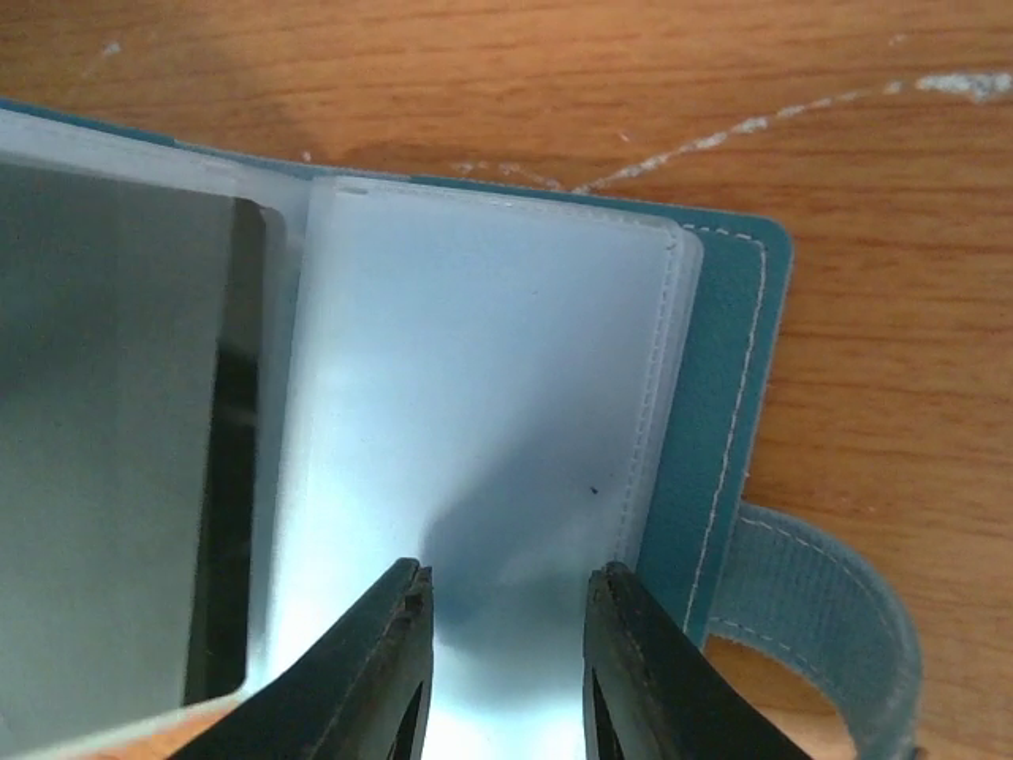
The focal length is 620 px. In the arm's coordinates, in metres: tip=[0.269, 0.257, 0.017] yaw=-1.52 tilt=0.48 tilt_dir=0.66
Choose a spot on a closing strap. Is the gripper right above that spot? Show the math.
Closing strap: at (800, 597)
Spot straight below the gripper: (515, 588)
Offset right in the image ≈ 0.041 m
Offset up in the image ≈ 0.001 m
Image right, in the arm's axes = (cos(yaw), sin(yaw)) = (cos(-1.52), sin(-1.52)) = (0.051, -0.999)
Image up, in the arm's axes = (-sin(yaw), cos(yaw)) = (0.999, 0.051)
Move = offset right × image right + offset up × image up = 0.041 × (0.051, -0.999) + 0.001 × (0.999, 0.051) = (0.003, -0.041) m
Target = tip + move = (0.269, 0.257) + (0.003, -0.041) = (0.272, 0.216) m
Length of the move = √(0.003² + (-0.041)²) = 0.041 m
Lined up (within 0.02 m)? 0.041 ≥ 0.02, so no
